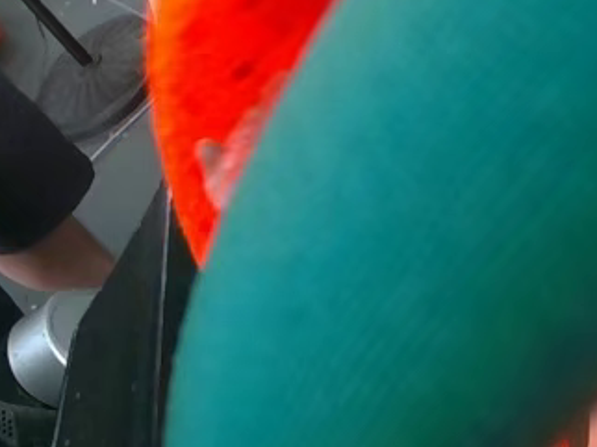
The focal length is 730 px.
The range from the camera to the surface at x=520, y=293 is 2.1 inches.
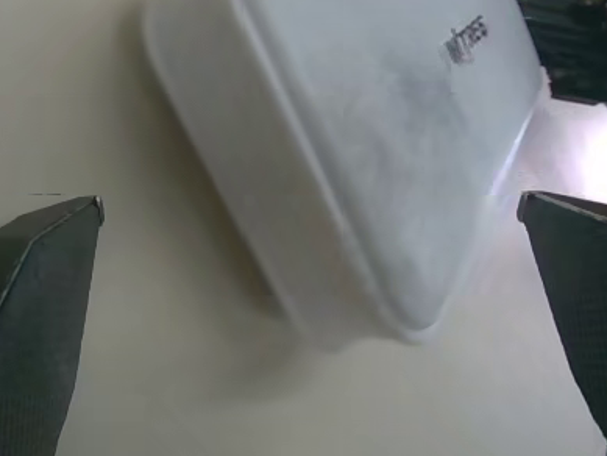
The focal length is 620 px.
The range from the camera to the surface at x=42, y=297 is 2.9 inches.
